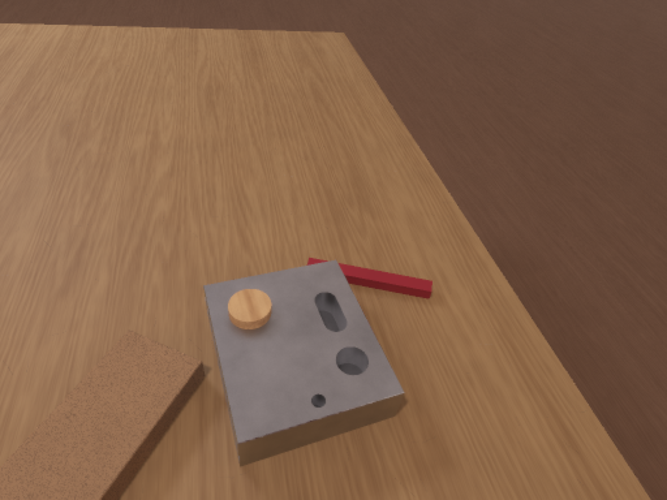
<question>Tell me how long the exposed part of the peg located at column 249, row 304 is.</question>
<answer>0.010 meters.</answer>
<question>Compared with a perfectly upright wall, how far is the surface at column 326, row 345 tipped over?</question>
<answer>90°.</answer>
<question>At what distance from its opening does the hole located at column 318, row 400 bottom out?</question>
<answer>0.017 meters.</answer>
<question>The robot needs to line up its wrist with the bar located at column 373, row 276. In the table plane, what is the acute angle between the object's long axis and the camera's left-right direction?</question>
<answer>10°.</answer>
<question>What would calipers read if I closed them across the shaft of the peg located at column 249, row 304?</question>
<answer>0.037 meters.</answer>
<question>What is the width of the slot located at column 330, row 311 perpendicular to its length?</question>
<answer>0.021 meters.</answer>
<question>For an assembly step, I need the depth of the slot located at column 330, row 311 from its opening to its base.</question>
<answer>0.027 meters.</answer>
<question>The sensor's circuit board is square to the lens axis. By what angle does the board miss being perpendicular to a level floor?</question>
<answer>43°.</answer>
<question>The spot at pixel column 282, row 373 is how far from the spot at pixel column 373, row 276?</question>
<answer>0.165 meters.</answer>
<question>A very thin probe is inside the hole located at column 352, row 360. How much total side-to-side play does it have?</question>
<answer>0.027 meters.</answer>
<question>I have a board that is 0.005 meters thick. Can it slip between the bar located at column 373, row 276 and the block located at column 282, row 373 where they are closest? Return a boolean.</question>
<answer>True</answer>
